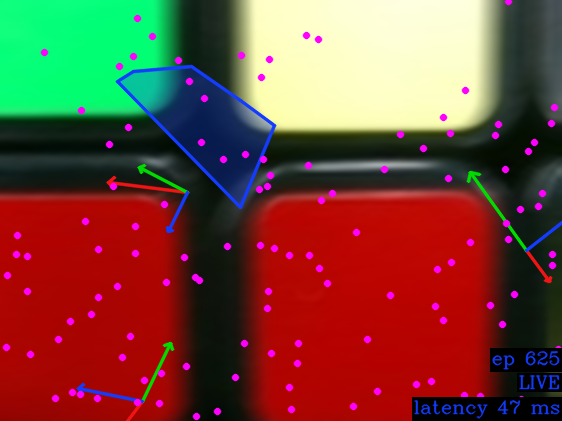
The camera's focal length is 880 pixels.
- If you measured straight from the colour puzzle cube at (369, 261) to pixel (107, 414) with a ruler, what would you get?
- Roughly 2.5 centimetres
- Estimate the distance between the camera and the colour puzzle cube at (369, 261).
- Roughly 7.1 centimetres
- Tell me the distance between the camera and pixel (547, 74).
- Roughly 6.9 centimetres
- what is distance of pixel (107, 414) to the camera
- Roughly 7.3 centimetres
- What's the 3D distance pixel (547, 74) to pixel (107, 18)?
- Roughly 3.5 centimetres
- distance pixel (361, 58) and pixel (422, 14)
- Roughly 0.6 centimetres
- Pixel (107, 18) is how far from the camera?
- Roughly 6.6 centimetres
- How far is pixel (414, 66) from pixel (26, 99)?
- Roughly 3.0 centimetres
